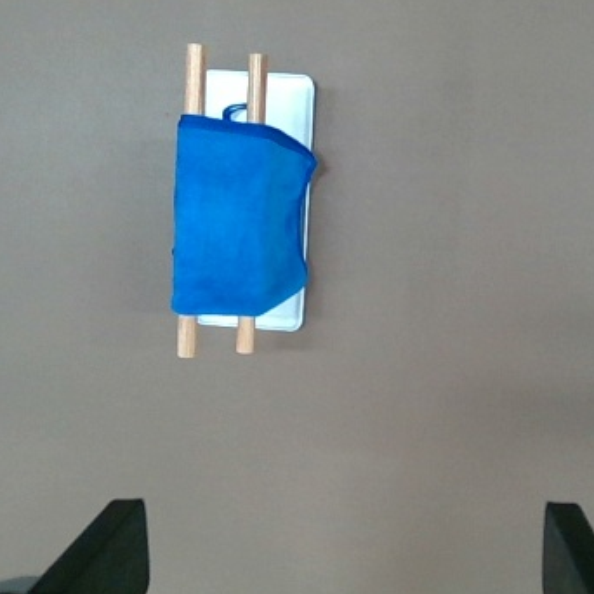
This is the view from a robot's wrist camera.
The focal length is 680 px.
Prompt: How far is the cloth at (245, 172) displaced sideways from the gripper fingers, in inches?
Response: Left: 4.0 in.

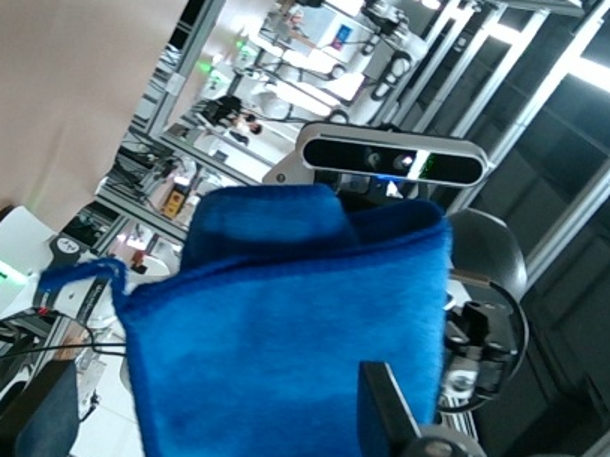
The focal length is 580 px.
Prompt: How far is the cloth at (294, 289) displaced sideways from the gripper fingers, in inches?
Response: Right: 0.9 in.

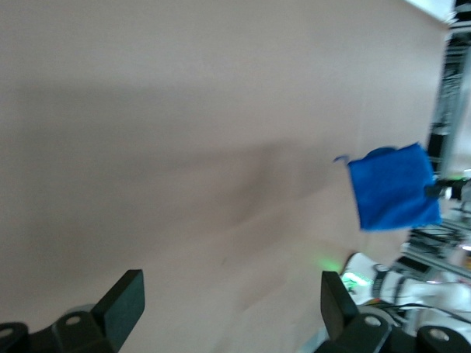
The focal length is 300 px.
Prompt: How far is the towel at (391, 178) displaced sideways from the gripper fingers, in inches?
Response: Right: 9.8 in.

